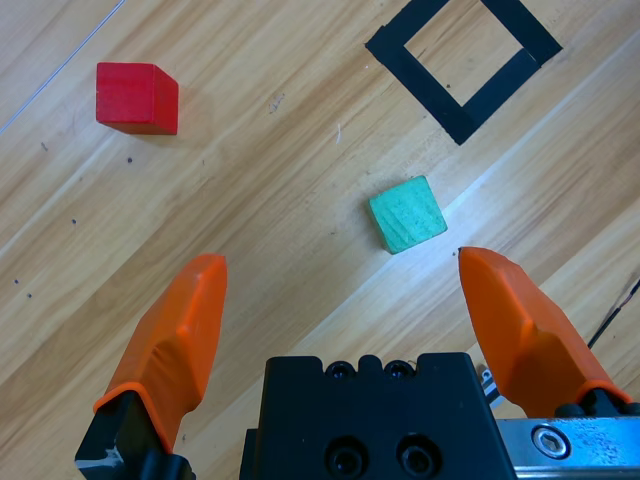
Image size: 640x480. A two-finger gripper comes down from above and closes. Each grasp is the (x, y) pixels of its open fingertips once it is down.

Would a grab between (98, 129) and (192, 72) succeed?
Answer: Yes

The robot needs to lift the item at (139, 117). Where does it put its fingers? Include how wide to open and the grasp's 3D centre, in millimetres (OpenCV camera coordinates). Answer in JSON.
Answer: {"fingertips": [[142, 163], [149, 47]], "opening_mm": 85, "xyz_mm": [-129, -102, 290]}

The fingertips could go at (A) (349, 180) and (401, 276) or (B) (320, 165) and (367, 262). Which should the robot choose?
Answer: A

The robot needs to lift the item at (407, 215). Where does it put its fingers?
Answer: [[361, 234], [440, 197]]

